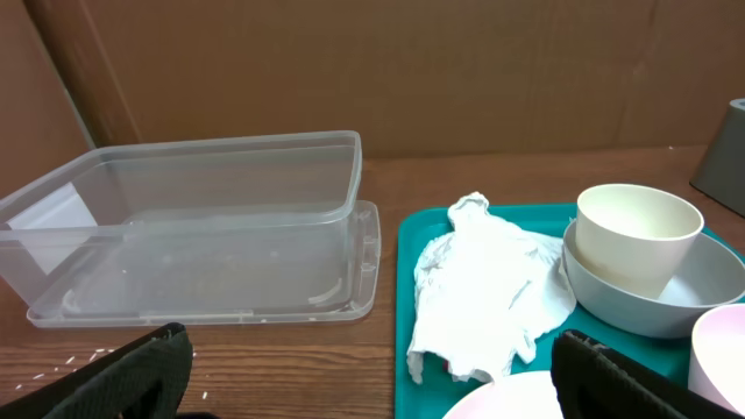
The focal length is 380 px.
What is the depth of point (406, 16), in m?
0.505
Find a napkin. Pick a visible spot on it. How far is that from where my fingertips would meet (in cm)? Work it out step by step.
Where the fingertips would meet: pixel (370, 345), depth: about 9.5 cm
Napkin: pixel (495, 296), depth: about 30.3 cm
Ahead = object depth - fingertip depth = 30.3 - 9.5 = 20.8 cm
Right of the fingertips: about 9.8 cm
Down from the fingertips: about 3.4 cm
Straight-line distance = sqrt(ahead^2 + right^2 + down^2) = sqrt(20.8^2 + 9.8^2 + 3.4^2) = 23.2 cm
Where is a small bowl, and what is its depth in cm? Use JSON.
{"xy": [704, 286], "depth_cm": 29.6}
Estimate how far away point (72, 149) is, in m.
0.638
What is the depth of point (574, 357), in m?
0.086
